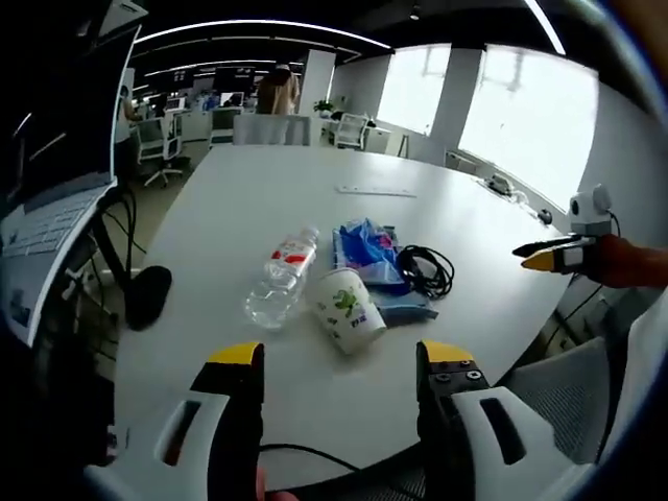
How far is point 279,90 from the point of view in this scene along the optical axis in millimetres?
2047

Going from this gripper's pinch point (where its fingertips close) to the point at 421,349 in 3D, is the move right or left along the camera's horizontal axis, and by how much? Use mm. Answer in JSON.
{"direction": "right", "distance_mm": 43}

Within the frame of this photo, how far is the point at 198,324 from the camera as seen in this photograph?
0.216m

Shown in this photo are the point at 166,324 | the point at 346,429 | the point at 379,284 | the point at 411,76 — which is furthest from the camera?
the point at 411,76

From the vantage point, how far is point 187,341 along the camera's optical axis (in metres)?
0.193

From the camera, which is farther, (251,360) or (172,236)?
(172,236)

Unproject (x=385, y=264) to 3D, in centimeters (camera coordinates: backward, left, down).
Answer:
(-29.3, -6.1, 2.1)

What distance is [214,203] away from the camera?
445 millimetres

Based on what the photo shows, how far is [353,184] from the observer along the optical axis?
678 millimetres

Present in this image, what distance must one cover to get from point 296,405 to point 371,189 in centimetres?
62.1

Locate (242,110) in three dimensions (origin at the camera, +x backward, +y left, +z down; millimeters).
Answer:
(-2113, 1195, -1693)

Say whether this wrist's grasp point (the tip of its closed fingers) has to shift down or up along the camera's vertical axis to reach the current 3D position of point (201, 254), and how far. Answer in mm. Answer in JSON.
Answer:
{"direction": "up", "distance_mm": 42}

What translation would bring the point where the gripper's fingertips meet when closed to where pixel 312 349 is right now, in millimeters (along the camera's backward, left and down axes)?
(-106, 29, 63)

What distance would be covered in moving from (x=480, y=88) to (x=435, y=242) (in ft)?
10.502

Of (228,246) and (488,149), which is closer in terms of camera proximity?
(228,246)

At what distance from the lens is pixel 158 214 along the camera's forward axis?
1570mm

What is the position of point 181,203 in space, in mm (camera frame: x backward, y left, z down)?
(-421, 383, -110)

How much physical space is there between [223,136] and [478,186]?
2684mm

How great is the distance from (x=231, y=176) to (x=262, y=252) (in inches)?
14.95

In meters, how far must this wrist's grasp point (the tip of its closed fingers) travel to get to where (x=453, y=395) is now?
0.079

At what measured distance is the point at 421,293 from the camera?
1.053 feet

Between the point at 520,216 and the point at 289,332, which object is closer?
the point at 289,332

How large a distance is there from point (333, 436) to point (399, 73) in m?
5.083

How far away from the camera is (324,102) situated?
320.2cm

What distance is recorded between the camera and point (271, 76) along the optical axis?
6.574 ft

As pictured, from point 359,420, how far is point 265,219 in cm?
38.2

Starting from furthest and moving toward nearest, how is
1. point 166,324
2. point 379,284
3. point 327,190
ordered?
point 327,190 > point 379,284 > point 166,324
